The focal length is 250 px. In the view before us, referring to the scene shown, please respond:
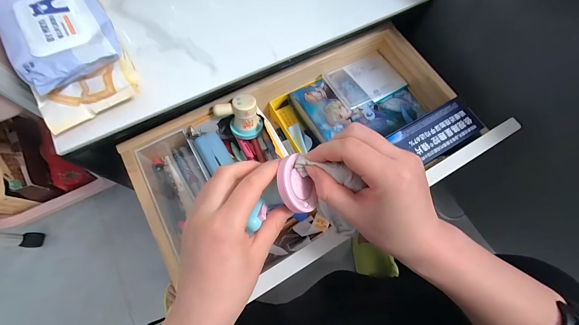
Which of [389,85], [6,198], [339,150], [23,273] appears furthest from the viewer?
[23,273]

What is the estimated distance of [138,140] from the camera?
35.0 cm

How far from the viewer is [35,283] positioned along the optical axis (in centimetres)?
64.6

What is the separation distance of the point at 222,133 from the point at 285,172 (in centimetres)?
24.4

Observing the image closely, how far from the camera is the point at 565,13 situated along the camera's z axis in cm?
26.9

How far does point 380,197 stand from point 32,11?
41.6cm

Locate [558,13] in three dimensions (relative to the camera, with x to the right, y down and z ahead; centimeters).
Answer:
(29.8, -16.5, 27.5)

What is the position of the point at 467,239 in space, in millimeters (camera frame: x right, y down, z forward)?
(147, 64, 204)

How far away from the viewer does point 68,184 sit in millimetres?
565

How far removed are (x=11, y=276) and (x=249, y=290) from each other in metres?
0.857

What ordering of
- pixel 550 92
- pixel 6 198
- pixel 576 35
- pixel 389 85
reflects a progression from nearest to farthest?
pixel 576 35 < pixel 550 92 < pixel 389 85 < pixel 6 198

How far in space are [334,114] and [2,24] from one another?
0.419m

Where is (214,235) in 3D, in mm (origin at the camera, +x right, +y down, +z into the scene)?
(-53, 52, 175)

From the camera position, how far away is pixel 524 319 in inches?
7.11

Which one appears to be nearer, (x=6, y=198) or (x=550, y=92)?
(x=550, y=92)

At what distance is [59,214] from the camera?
0.667 m

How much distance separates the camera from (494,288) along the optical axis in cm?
18.8

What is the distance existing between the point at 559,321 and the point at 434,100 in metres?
0.322

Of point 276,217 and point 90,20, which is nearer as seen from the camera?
point 276,217

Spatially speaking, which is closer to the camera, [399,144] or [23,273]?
[399,144]

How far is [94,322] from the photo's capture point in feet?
2.036

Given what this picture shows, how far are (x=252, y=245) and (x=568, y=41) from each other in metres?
0.403

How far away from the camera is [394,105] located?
42.8 centimetres
